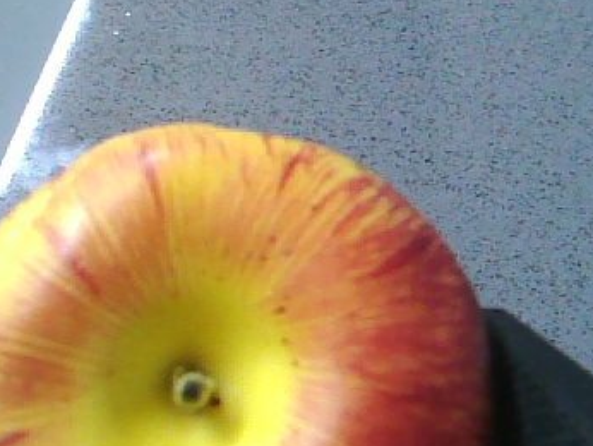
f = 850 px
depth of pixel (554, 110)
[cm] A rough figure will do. 59 centimetres
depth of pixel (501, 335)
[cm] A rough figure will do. 11 centimetres
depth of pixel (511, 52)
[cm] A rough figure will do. 63 centimetres
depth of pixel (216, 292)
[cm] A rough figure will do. 11 centimetres
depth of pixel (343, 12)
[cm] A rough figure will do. 64 centimetres
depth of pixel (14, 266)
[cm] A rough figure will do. 11 centimetres
